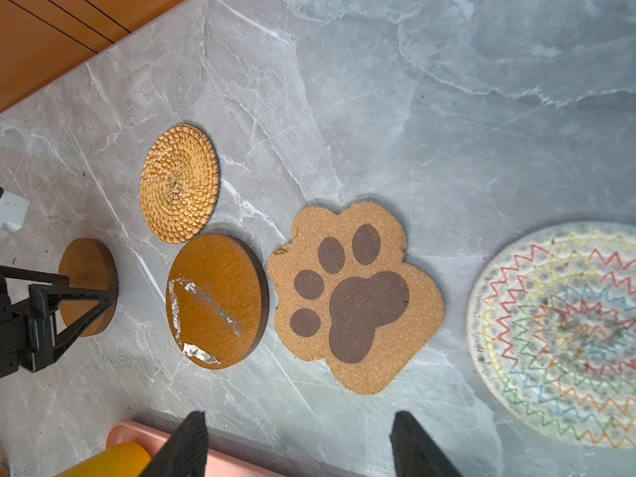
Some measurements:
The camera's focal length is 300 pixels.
**How far must you still advance to be level with the paw coaster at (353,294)?**
4.3 inches

**Hey, is the hand aimed at the paw coaster to within about 0.95 inches? Yes or no?**
No

